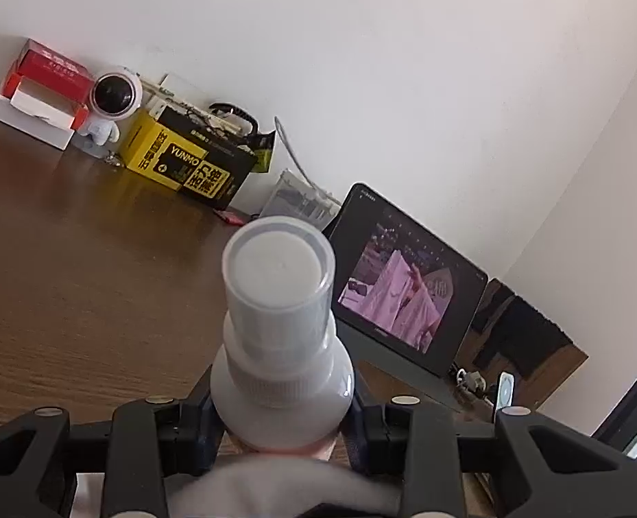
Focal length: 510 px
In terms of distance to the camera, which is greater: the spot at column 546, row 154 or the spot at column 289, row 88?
spot at column 546, row 154
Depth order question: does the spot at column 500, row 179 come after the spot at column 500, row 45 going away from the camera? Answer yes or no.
Yes
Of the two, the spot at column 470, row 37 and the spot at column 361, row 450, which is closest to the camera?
spot at column 361, row 450
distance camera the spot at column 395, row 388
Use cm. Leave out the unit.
62.2
